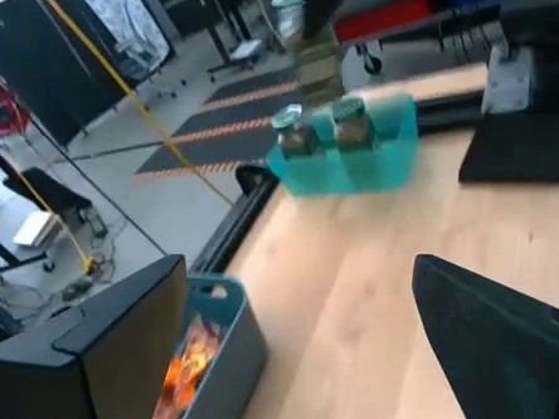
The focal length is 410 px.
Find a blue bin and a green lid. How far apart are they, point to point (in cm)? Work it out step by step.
Blue bin: pixel (372, 170), depth ≈ 49.4 cm
Green lid: pixel (350, 112), depth ≈ 48.5 cm
Offset in the image plane ≈ 7.4 cm
Depth offset = 49.4 - 48.5 = 0.9 cm
Distance = √(offset in the image plane² + depth offset²) = √(7.4² + 0.9²) = 7.5 cm
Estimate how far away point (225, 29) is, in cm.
508.2
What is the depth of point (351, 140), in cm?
49.5
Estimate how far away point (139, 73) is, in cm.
554.0
